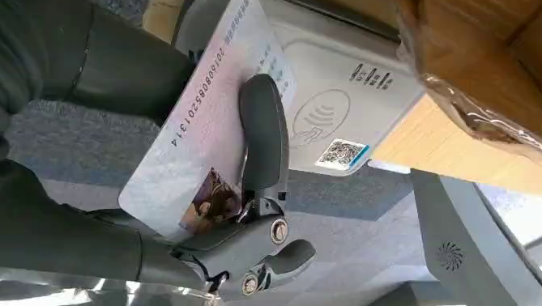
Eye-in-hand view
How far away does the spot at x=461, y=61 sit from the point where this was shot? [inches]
About 4.1 in.
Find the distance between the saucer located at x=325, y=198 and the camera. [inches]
Not found.
